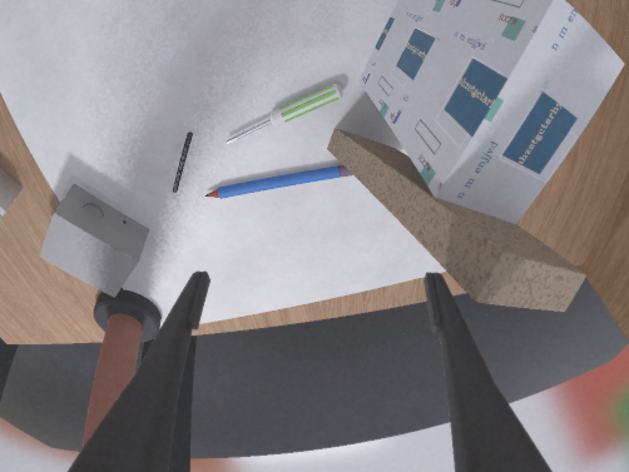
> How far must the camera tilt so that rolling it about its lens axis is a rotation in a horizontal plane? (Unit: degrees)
42°
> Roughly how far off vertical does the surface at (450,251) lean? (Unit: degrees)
0°
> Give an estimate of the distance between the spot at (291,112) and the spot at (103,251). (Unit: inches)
8 inches
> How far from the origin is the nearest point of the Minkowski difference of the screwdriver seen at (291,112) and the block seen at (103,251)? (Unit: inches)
5 inches
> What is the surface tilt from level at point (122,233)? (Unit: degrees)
90°
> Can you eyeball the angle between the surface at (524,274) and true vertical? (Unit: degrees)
74°
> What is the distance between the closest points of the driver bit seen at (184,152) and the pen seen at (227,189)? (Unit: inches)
1 inch
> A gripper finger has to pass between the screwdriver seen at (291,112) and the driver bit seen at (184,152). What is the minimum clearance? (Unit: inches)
1 inch
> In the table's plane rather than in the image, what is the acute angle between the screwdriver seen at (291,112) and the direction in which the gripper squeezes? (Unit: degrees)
21°
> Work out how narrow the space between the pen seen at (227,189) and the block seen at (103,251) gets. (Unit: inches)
3 inches
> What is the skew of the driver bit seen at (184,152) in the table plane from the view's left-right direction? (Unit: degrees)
66°
